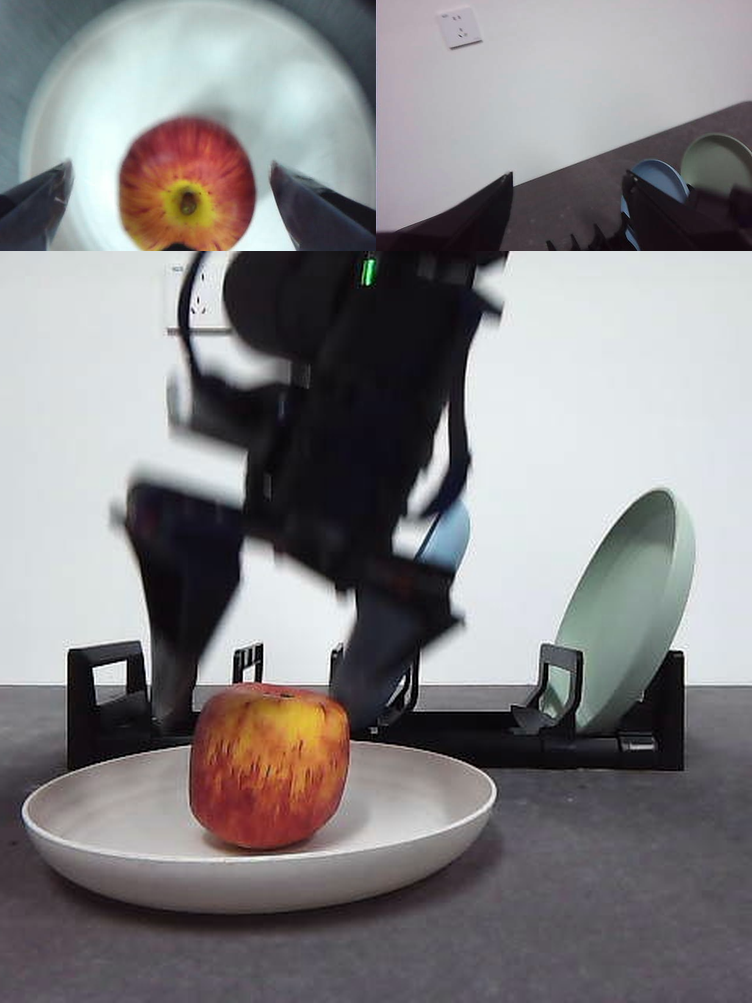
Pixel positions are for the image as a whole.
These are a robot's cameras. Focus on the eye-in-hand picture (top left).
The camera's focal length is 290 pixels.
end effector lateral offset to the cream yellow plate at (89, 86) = Left: 5.5 cm.
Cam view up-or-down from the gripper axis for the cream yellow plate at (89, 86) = Up.
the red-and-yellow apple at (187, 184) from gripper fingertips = 1.3 cm.
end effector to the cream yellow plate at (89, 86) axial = 7.3 cm.
